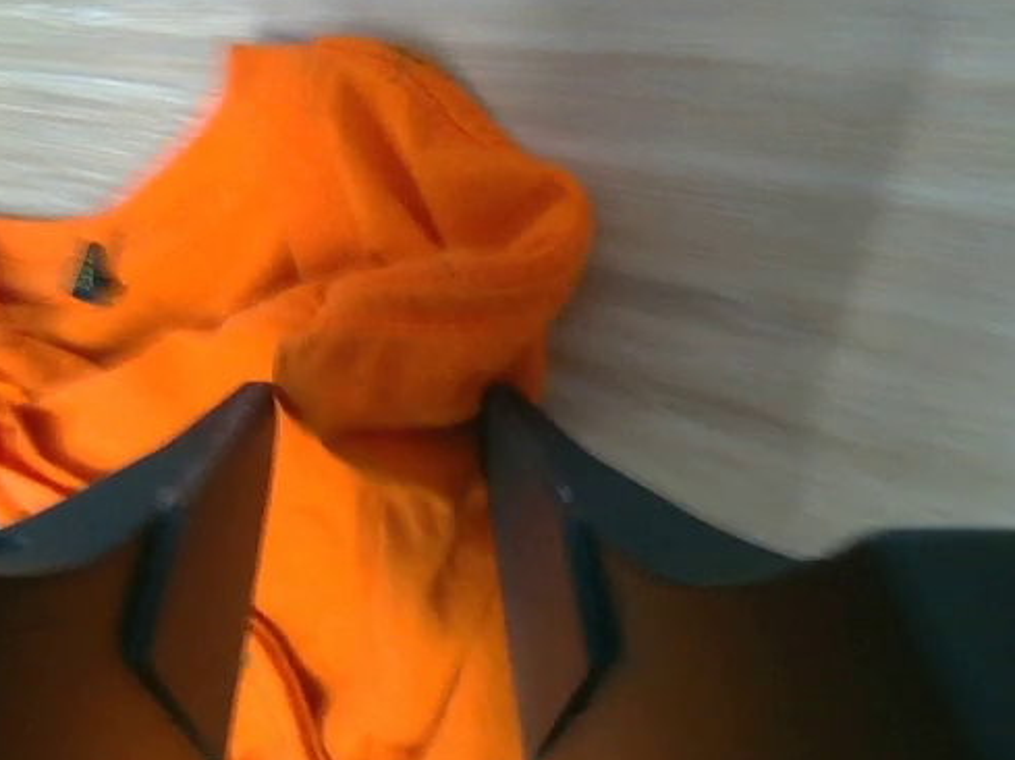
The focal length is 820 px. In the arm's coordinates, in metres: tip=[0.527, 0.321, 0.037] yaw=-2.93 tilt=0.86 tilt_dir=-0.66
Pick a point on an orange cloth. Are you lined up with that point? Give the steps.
Orange cloth: at (353, 246)
Where the gripper would land, going straight down: (376, 400)
Offset right in the image ≈ -0.006 m
Offset up in the image ≈ 0.028 m
Image right, in the arm's axes = (cos(yaw), sin(yaw)) = (cos(-2.93), sin(-2.93)) = (-0.978, -0.210)
Image up, in the arm's axes = (-sin(yaw), cos(yaw)) = (0.210, -0.978)
Move = offset right × image right + offset up × image up = -0.006 × (-0.978, -0.210) + 0.028 × (0.210, -0.978) = (0.012, -0.026) m
Target = tip + move = (0.527, 0.321) + (0.012, -0.026) = (0.539, 0.295) m
Length of the move = √(0.012² + (-0.026)²) = 0.029 m
Lined up (within 0.02 m)? 0.029 ≥ 0.02, so no
